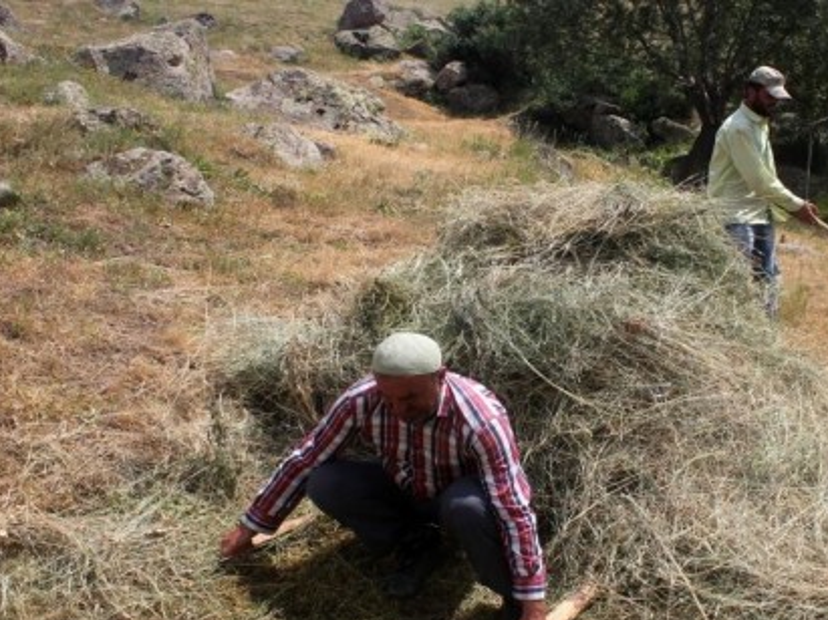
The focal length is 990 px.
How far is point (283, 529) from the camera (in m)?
4.156
